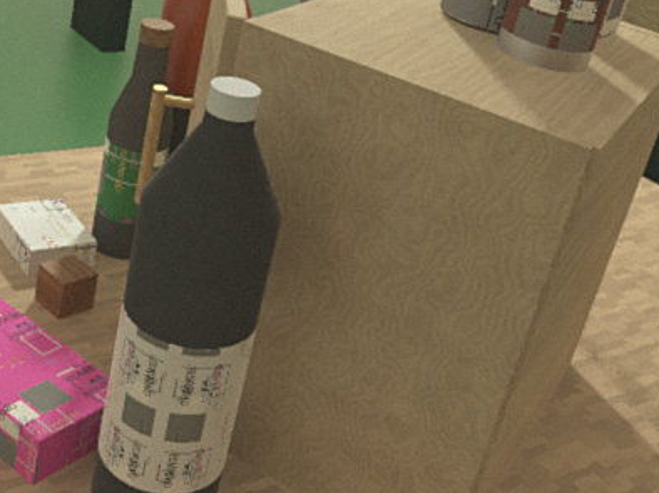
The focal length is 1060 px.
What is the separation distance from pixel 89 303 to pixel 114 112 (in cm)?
17.6

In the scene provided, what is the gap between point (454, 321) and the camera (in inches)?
27.12

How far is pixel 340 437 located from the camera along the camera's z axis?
0.761 metres

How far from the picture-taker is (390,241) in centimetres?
69.0

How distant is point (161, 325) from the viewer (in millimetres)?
645

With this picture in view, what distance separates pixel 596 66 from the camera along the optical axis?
2.531ft

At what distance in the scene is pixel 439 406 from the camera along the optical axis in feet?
2.349

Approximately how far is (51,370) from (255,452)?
0.163m

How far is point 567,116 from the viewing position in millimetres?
656

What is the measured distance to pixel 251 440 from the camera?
0.800m

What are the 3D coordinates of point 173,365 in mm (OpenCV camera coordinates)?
(-96, 73, 656)

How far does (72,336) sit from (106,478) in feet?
0.675

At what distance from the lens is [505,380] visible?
2.253 feet

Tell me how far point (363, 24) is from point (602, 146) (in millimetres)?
201

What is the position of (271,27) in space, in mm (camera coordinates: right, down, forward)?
(-37, -142, 682)

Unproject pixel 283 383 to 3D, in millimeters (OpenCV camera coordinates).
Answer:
(-33, 97, 768)
